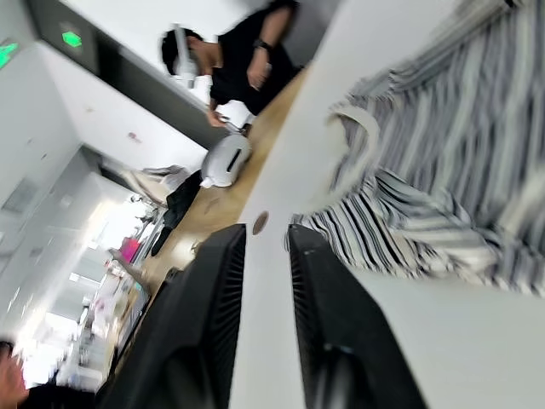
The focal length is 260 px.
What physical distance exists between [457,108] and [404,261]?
14.9 cm

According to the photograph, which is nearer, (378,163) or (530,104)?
(530,104)

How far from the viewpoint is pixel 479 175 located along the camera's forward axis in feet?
0.602

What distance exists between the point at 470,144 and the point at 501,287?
0.115 metres

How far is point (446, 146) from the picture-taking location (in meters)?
0.217

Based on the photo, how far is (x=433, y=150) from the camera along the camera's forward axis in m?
0.226

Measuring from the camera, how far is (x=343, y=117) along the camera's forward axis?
15.42 inches

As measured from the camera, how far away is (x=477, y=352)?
5.40 inches

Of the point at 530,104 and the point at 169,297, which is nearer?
the point at 169,297

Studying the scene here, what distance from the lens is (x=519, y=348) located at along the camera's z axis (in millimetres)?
124

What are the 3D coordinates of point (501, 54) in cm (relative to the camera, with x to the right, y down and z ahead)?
(19.5, -14.3, 21.9)

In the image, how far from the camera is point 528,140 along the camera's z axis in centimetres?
16.8

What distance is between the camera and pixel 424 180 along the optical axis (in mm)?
216

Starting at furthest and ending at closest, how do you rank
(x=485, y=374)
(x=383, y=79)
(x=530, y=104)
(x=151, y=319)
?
(x=383, y=79), (x=530, y=104), (x=485, y=374), (x=151, y=319)

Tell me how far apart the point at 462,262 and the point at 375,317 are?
0.455 feet

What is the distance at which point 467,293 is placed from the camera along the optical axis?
15.5 cm

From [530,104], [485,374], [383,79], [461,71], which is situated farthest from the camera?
[383,79]

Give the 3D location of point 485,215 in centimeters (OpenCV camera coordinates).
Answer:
(13.6, -0.3, 16.6)

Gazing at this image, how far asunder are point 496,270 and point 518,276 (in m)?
0.010

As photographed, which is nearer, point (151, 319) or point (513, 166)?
point (151, 319)

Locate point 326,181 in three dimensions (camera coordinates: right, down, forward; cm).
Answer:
(7.0, -5.2, 34.7)

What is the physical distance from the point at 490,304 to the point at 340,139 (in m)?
0.287

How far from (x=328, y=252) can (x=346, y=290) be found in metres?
0.014
